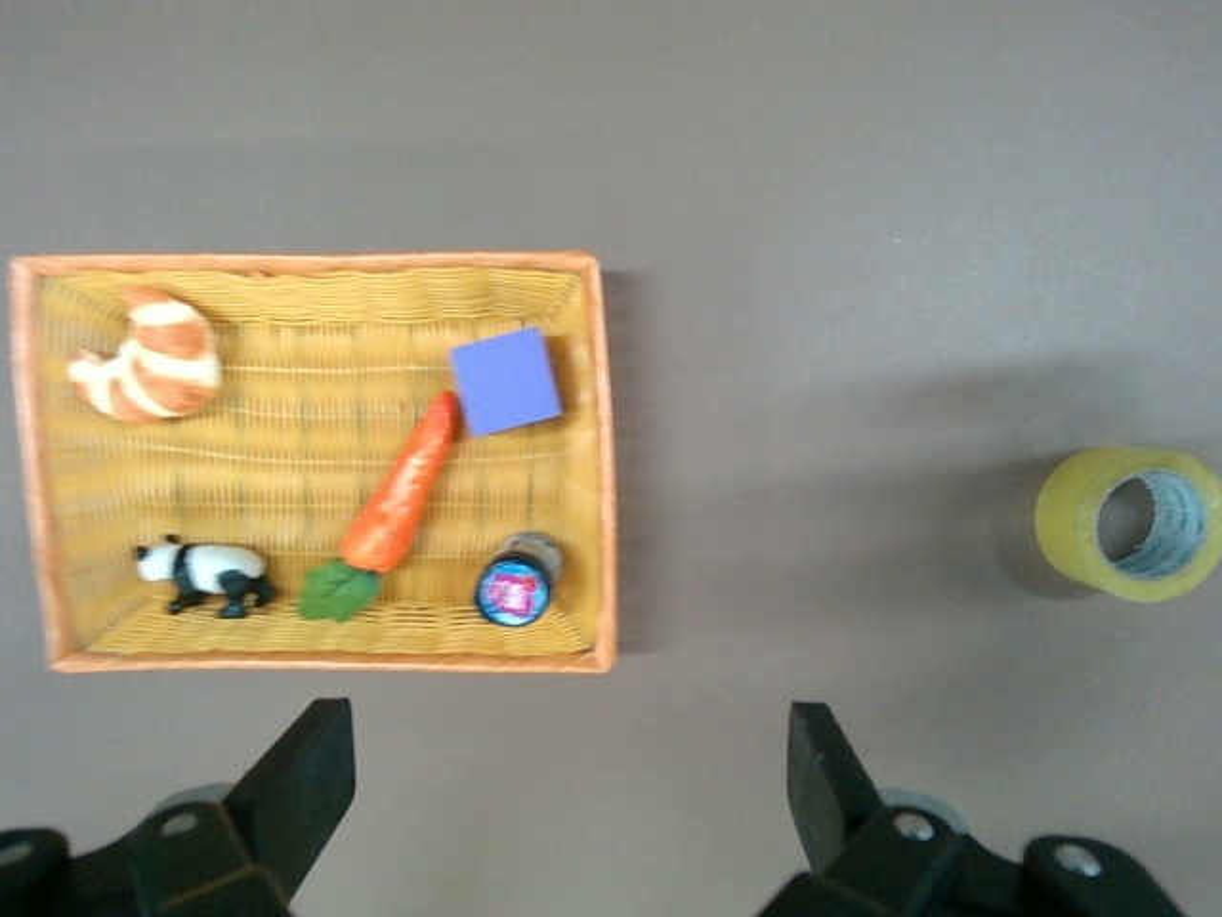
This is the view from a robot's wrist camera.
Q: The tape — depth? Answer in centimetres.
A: approx. 56.4 centimetres
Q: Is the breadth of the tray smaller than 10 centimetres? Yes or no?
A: no
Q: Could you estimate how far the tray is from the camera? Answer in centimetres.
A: approx. 49.0 centimetres
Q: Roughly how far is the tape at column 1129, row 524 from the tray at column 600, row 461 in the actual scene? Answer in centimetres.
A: approx. 41.4 centimetres
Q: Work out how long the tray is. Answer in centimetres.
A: approx. 40.2 centimetres
